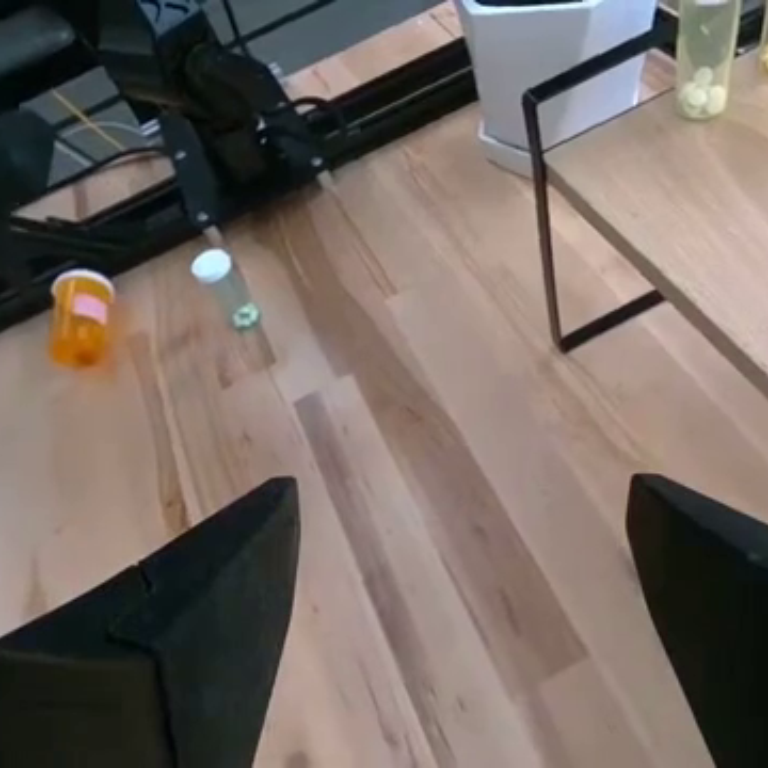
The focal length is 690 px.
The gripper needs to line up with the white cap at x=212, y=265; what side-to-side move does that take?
14.6 cm to the left
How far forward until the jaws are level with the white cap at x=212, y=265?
approx. 37.7 cm
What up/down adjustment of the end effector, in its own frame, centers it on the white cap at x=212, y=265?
3.5 cm down
